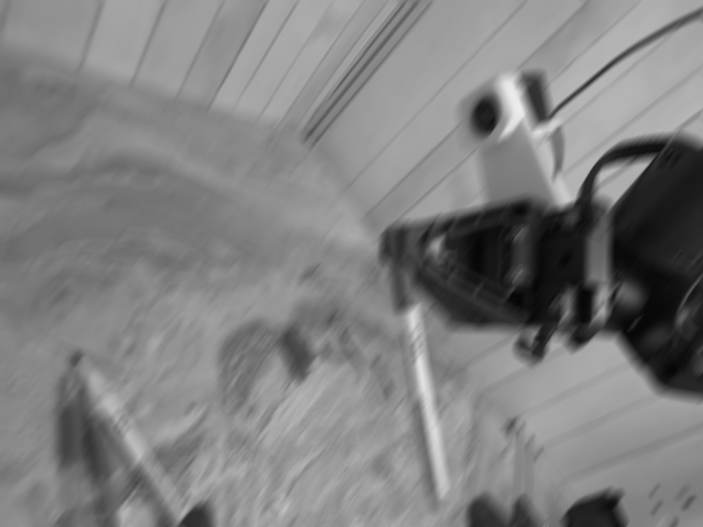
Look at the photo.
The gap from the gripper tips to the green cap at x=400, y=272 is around 0.110 m.
